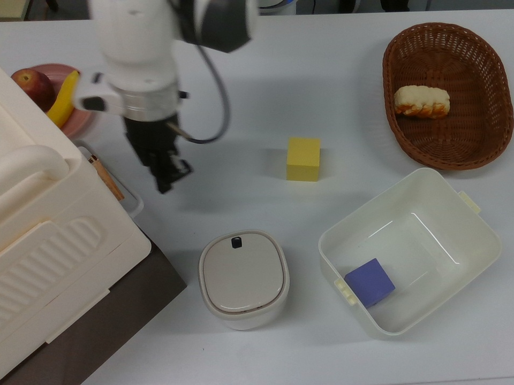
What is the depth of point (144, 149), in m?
0.697
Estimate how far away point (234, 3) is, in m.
0.567
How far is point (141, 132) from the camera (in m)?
0.631
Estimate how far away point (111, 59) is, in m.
0.539
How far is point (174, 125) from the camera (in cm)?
64.9
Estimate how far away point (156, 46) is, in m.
0.536
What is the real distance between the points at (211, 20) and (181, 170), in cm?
21.8
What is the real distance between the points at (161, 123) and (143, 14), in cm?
15.9
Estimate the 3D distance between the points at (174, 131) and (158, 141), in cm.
2.7
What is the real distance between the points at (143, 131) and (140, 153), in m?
0.113
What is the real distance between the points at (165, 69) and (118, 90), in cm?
6.3
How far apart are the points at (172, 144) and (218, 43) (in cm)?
15.7
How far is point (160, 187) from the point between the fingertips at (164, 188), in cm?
2.0
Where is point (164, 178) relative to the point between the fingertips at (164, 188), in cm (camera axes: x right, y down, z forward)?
1.7, -1.5, -6.1
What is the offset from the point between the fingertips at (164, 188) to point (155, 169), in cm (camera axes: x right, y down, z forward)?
0.5, -2.8, -6.7
